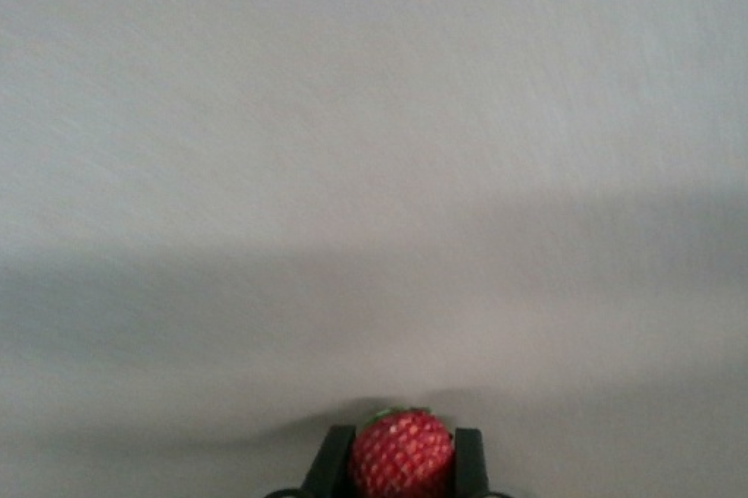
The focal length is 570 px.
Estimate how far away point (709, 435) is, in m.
0.176
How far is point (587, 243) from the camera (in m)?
0.166
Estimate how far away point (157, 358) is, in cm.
16.4
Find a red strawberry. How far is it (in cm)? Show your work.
Pixel: (400, 473)
Edge pixels: (347, 476), (454, 476)
Span in pixels = 454 − 347 = 107 px
Actual span ≈ 2.6 cm
Distance = focal length × actual span ÷ span in pixels = 570 × 2.6 ÷ 107 = 13.9 cm
